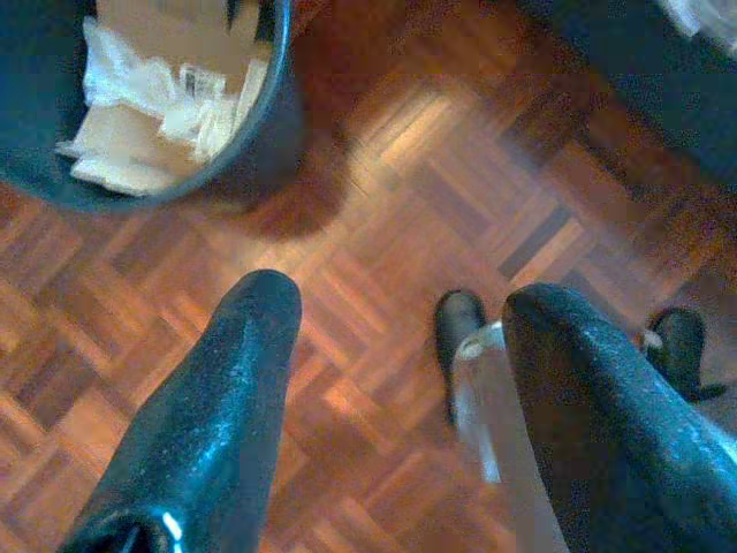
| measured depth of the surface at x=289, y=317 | 89 mm |
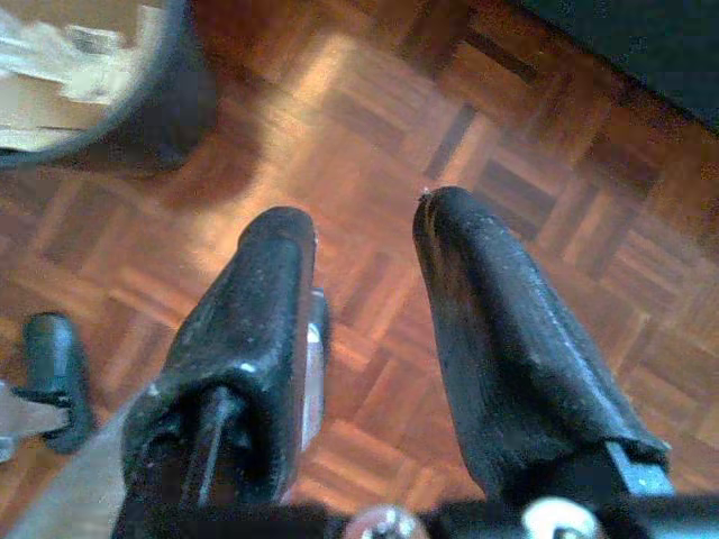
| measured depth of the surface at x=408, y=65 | 641 mm |
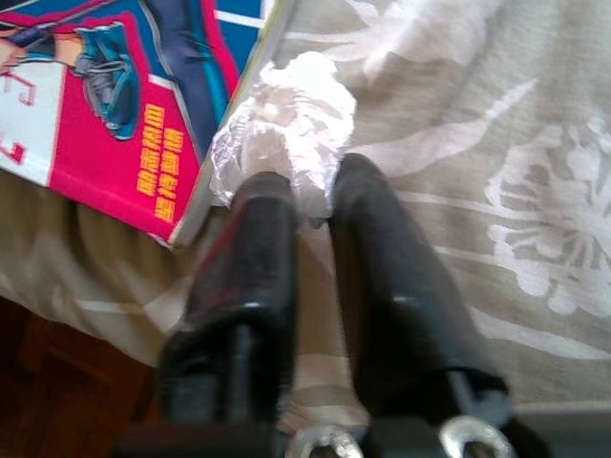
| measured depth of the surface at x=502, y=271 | 108 mm |
